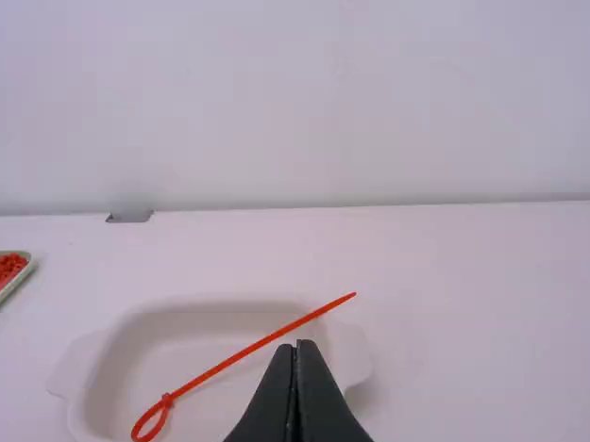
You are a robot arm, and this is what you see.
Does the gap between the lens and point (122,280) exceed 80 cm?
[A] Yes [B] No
B
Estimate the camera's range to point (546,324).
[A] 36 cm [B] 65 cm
A
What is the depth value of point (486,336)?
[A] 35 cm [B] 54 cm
A
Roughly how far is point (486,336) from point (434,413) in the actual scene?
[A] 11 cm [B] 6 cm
A
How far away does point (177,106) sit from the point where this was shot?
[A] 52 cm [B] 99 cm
A
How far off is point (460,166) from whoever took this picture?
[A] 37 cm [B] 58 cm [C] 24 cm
B
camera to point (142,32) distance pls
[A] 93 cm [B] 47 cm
B
